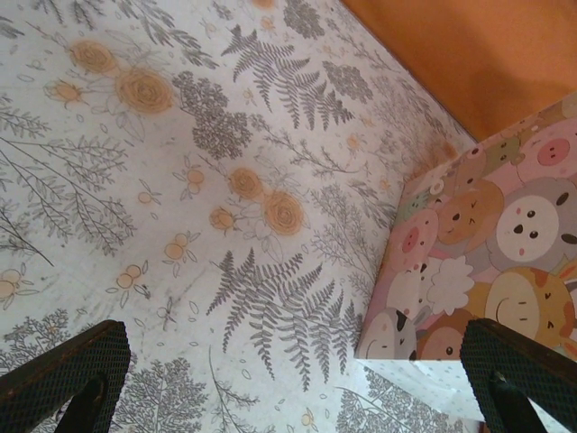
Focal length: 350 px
farthest of the point at 178,306 and the point at 221,159 = the point at 221,159
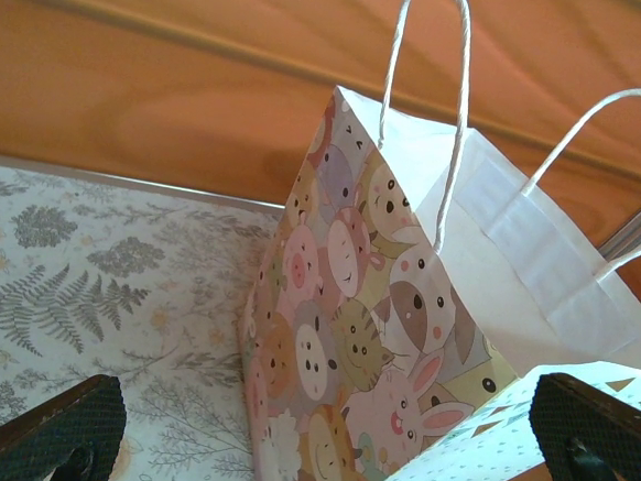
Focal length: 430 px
farthest of the point at 504,465 and the point at 257,150 = the point at 257,150
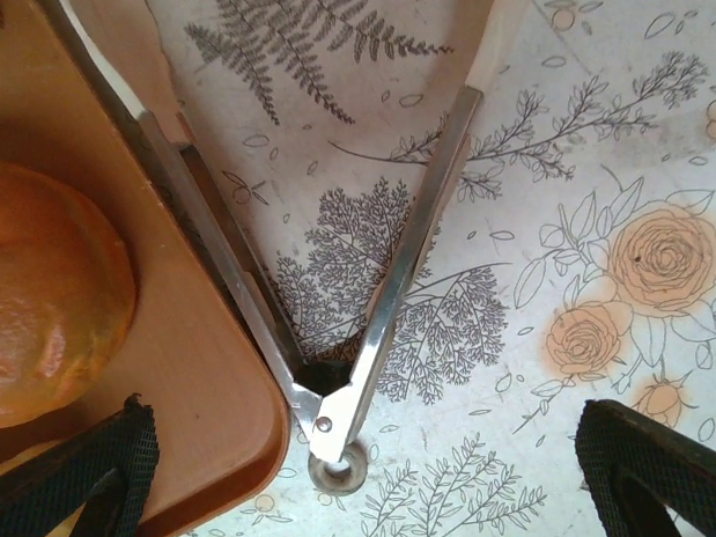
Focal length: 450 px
farthest of the point at 147,479 and the point at 207,506 = the point at 207,506
